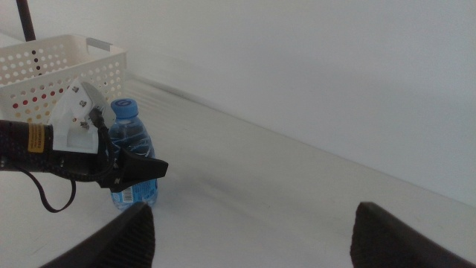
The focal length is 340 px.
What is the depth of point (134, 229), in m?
0.097
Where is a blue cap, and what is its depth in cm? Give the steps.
Position in the image: (123, 105)
Opposite edges: (113, 110), (137, 106)
Apparent size = √((137 - 113)² + (110 - 106)²) = 24 px
Physical size ≈ 2.9 cm
Distance from the camera = focal length × physical size / apparent size = 340 × 2.9 / 24 = 41.1 cm
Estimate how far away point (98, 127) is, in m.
0.388
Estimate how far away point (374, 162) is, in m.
0.628
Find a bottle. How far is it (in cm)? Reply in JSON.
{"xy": [128, 132], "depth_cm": 42.5}
